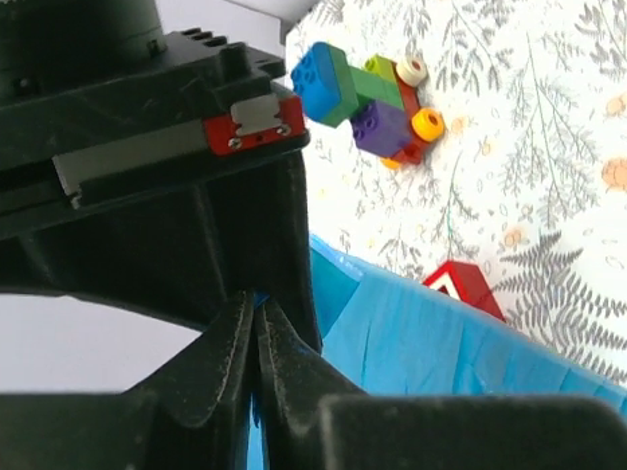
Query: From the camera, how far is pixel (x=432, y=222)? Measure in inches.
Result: 18.5 inches
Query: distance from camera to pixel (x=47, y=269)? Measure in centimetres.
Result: 11.4 centimetres
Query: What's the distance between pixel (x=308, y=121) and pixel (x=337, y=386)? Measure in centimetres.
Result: 62.1 centimetres
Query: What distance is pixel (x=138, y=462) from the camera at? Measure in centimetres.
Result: 3.7 centimetres
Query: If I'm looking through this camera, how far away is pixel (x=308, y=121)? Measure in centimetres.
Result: 68.1 centimetres
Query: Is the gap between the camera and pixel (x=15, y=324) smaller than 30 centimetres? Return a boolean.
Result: false
